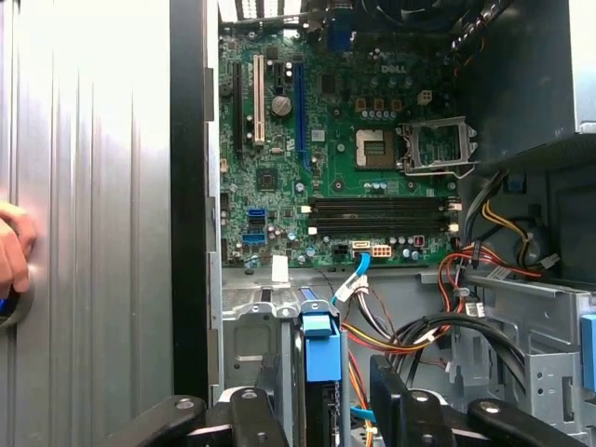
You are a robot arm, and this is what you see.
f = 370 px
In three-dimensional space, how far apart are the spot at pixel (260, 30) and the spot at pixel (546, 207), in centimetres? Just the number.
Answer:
35.5
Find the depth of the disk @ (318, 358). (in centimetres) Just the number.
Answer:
21.9
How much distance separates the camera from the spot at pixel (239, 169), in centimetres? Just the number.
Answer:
36.1
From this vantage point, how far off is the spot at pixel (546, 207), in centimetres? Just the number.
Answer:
39.5
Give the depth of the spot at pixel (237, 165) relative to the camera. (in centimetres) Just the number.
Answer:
36.1
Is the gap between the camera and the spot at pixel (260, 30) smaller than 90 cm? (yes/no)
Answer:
yes
